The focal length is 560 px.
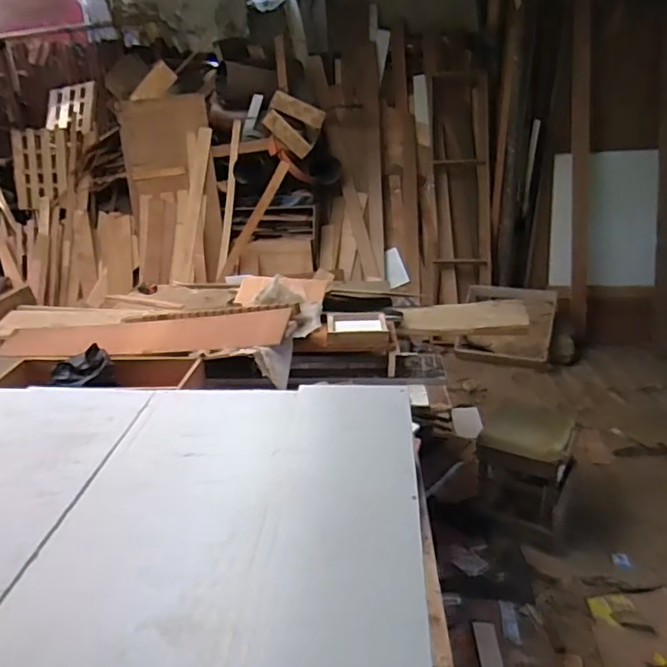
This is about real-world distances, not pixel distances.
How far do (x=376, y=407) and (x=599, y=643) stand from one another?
157.1cm

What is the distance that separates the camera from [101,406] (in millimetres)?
721

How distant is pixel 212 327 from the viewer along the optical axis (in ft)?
5.931

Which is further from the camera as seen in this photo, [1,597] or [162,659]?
[1,597]

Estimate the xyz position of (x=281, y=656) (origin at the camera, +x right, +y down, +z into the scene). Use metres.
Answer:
(-0.037, 0.229, 0.400)

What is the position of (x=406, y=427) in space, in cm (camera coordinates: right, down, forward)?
(8.3, 10.7, 64.1)

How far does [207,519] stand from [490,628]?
1563 mm

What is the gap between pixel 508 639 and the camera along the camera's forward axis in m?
1.740

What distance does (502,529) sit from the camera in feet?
6.784

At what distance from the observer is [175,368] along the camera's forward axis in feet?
5.404

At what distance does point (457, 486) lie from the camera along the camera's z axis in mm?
2158

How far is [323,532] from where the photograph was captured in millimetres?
502

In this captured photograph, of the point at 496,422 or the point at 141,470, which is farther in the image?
the point at 496,422

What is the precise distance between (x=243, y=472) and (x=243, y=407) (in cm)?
14.3

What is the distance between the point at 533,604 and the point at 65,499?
68.71 inches

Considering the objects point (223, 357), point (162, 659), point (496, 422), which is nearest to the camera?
point (162, 659)

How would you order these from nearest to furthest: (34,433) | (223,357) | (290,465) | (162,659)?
(162,659) → (290,465) → (34,433) → (223,357)

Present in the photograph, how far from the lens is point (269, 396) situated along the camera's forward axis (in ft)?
2.468

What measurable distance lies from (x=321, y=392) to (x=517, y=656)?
1.432 metres

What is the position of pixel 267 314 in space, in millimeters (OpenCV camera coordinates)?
(-198, -58, 1694)

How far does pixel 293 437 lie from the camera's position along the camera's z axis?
2.114ft

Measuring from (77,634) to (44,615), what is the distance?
3.5cm

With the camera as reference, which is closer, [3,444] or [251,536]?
[251,536]
